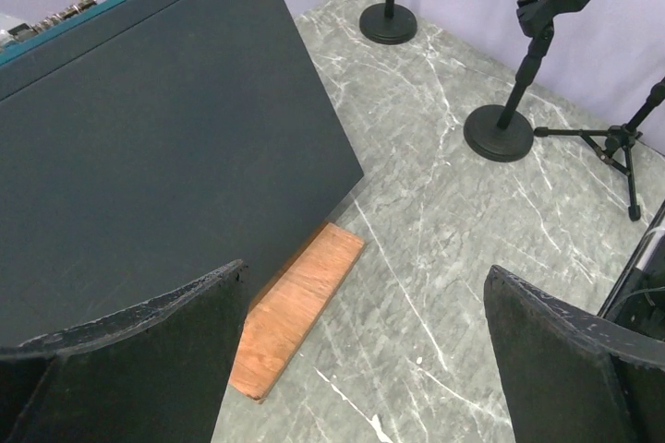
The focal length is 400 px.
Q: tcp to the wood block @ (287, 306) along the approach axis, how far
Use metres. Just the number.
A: 0.136
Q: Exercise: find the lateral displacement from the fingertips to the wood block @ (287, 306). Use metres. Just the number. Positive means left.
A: +0.106
